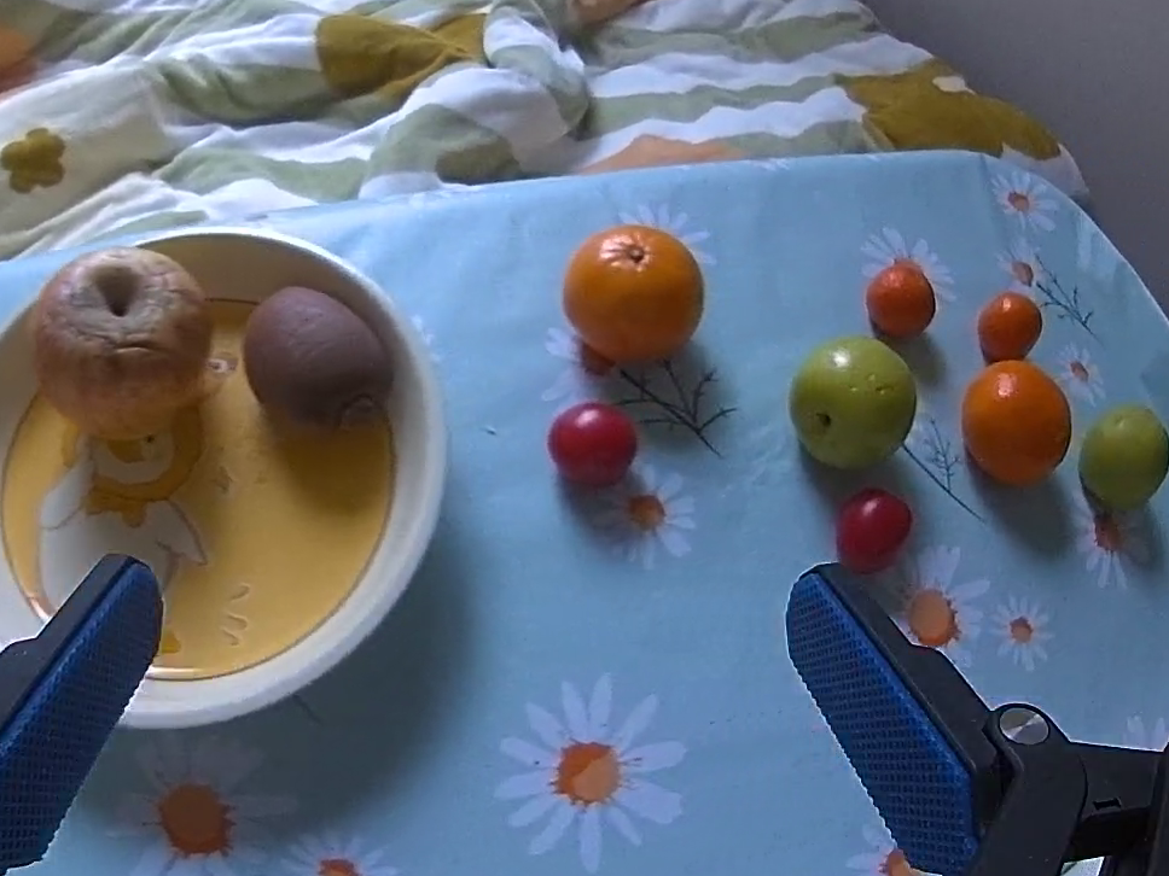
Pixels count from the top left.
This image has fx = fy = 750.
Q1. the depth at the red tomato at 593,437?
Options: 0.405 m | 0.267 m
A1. 0.267 m

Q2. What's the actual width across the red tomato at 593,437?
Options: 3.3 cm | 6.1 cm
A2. 3.3 cm

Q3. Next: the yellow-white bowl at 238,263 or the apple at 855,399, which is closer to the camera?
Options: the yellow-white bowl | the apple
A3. the apple

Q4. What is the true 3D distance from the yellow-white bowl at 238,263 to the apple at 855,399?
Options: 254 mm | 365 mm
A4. 254 mm

